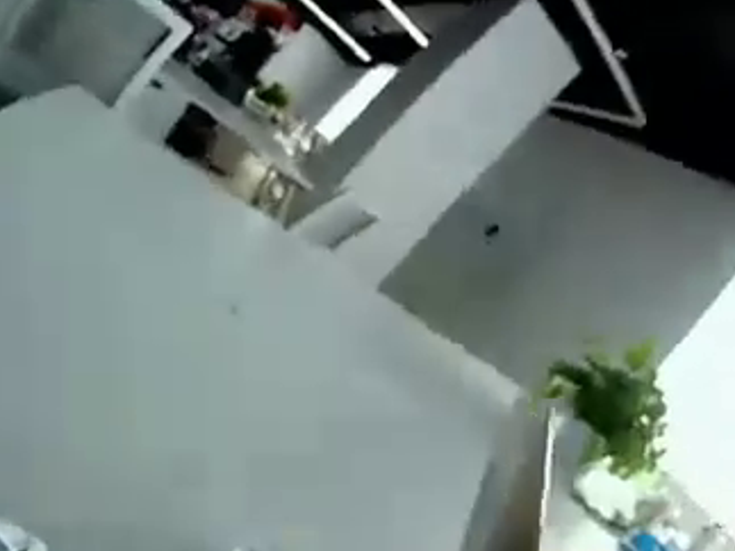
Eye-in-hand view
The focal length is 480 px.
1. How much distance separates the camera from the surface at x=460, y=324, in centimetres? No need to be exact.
The estimated depth of the surface at x=460, y=324 from the camera is 353 cm.
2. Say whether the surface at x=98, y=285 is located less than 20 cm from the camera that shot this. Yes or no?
No.
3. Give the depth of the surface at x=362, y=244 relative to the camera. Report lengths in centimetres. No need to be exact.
Looking through the camera, the surface at x=362, y=244 is about 330 cm away.
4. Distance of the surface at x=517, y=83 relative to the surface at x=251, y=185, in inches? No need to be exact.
Measured in 3D, the distance from the surface at x=251, y=185 to the surface at x=517, y=83 is 86 in.
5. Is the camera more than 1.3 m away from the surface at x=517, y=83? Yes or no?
Yes.
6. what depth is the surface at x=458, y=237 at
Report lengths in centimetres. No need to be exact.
From where the picture was taken, the surface at x=458, y=237 is about 398 cm away.
